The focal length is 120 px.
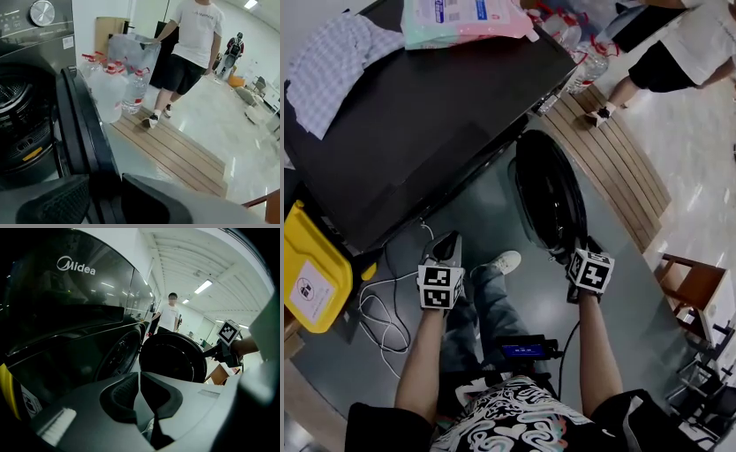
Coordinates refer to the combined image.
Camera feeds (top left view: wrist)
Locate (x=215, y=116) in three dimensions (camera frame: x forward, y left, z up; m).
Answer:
(2.044, -1.302, -0.062)

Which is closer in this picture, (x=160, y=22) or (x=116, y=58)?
(x=116, y=58)

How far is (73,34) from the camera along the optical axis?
11.39 inches

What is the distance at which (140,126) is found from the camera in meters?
1.187

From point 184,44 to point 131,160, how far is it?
45.04 inches

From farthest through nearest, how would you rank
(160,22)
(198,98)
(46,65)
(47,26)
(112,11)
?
(198,98), (160,22), (112,11), (46,65), (47,26)

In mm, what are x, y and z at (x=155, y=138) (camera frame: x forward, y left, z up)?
(1142, -154, -244)

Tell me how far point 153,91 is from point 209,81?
219.6 centimetres

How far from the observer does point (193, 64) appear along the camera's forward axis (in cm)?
113.4

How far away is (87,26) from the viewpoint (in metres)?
0.980

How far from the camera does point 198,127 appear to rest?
163.5 cm

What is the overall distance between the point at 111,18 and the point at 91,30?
307 mm

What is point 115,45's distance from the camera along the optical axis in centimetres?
128.5

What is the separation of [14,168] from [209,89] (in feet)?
11.203

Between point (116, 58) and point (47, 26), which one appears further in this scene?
point (116, 58)

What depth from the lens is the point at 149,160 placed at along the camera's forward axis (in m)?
0.905

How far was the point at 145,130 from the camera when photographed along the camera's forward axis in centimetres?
117.2

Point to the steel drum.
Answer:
(2, 101)
